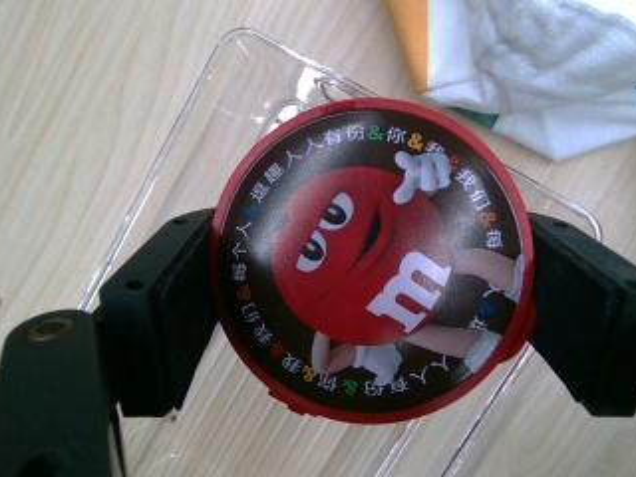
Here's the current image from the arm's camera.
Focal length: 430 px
- Please tell me the depth of point (472, 112) as seen from the camera. Give it in mm. Number only.
= 210
- Would point (394, 374) be farther from the viewpoint than point (219, 372)? Reply YES or NO.
= NO
- Tell me the distance between the camera and point (619, 273). Give it in mm. Number only.
= 61
- Does the camera see point (362, 394) from a shorter distance than point (464, 402)? Reply YES or NO.
= YES
